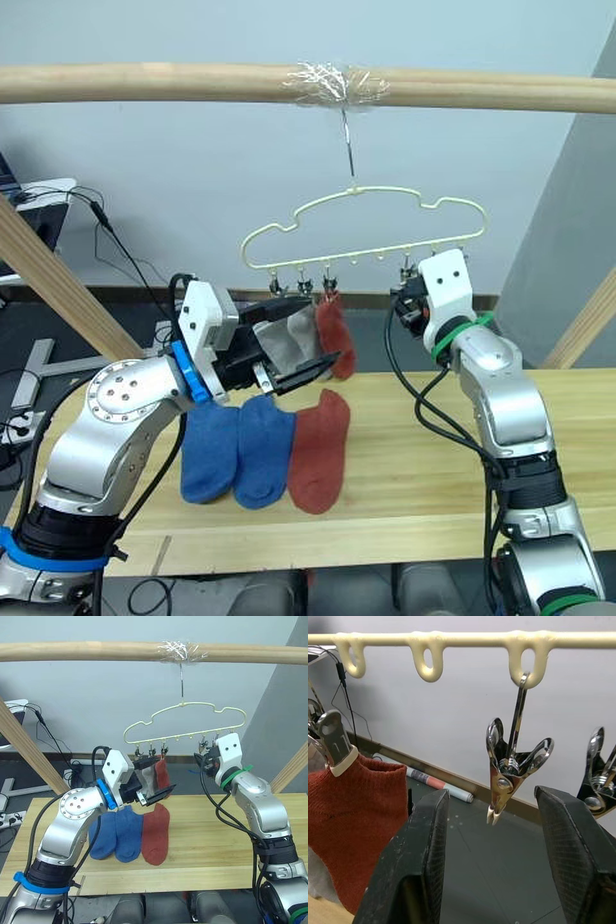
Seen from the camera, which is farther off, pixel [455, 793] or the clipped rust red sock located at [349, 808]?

pixel [455, 793]

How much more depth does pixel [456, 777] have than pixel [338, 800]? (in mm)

1095

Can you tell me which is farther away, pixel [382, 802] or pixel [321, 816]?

pixel [382, 802]

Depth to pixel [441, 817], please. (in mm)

82

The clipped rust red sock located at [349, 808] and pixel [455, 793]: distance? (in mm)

1086

